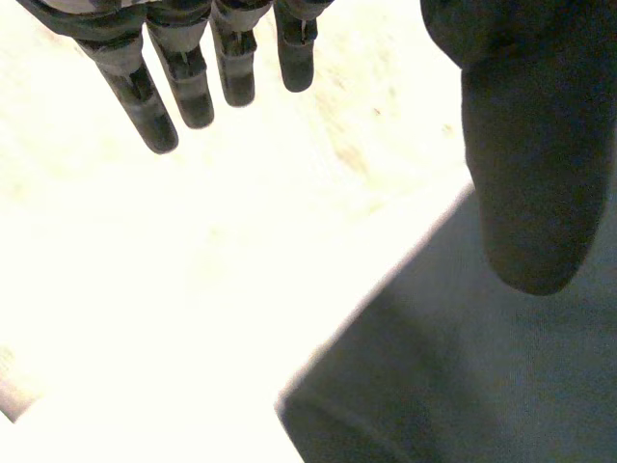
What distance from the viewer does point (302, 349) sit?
0.384m

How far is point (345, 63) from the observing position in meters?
0.564

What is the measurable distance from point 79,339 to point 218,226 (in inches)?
9.80

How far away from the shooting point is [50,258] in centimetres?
49.5

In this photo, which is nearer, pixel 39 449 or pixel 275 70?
pixel 39 449

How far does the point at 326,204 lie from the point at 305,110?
0.147 metres

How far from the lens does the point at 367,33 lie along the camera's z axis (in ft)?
1.853

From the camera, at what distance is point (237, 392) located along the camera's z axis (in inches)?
14.48

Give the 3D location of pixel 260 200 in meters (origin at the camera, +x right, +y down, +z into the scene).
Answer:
(-0.073, -0.052, 0.568)

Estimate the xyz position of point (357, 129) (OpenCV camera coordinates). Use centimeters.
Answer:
(7.5, -16.4, 59.2)

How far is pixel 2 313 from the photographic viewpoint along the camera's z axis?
49.1 centimetres

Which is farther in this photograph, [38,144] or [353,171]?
[353,171]

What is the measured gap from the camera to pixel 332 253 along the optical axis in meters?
0.565

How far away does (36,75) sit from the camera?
449 millimetres

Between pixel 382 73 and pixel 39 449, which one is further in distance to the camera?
pixel 382 73

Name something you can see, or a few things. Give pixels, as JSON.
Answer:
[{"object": "shorts", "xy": [463, 387]}]

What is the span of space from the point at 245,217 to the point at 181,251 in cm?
10.4

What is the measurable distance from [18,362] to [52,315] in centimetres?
7.7
